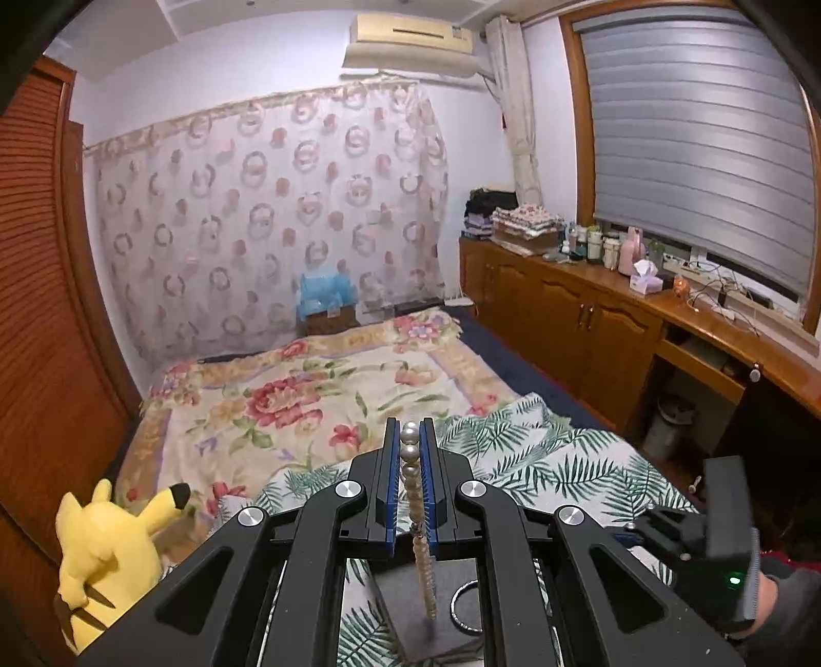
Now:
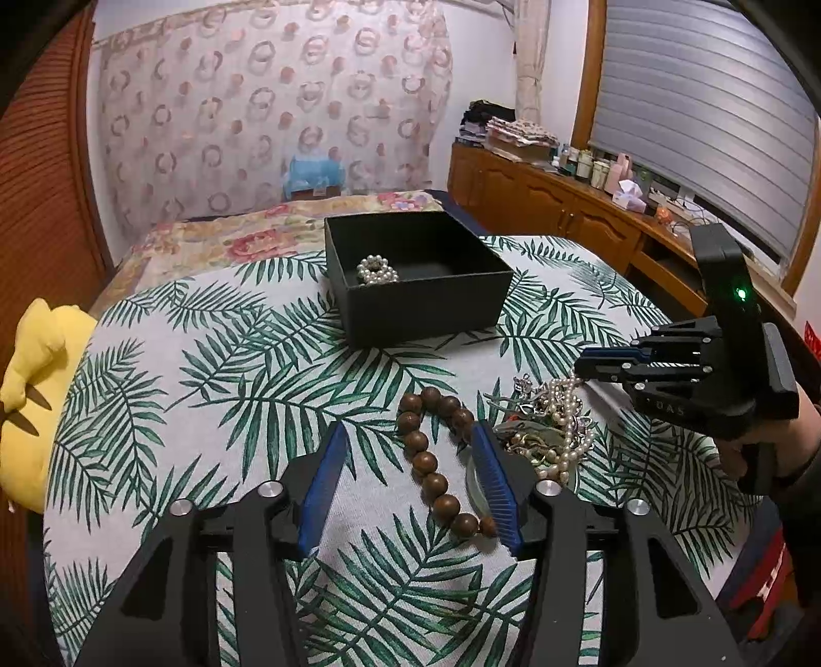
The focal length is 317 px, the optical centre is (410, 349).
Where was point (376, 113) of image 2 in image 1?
[379, 219]
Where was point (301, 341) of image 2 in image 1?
[367, 655]
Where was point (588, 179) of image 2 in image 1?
[600, 260]
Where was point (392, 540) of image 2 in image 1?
out of view
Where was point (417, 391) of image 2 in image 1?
out of view
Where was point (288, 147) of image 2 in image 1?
[295, 264]
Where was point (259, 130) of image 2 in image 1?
[264, 249]
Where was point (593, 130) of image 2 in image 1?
[596, 201]
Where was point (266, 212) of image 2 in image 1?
[282, 352]
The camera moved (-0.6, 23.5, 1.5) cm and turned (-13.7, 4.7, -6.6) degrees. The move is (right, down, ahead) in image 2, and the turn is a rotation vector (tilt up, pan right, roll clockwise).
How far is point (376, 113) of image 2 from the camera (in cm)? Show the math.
In image 1: (379, 219)
Lens distortion: too large to triangulate
Depth ≈ 158.8 cm
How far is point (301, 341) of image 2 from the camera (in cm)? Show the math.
In image 1: (367, 655)
Lens distortion: too large to triangulate
Depth ≈ 23.2 cm
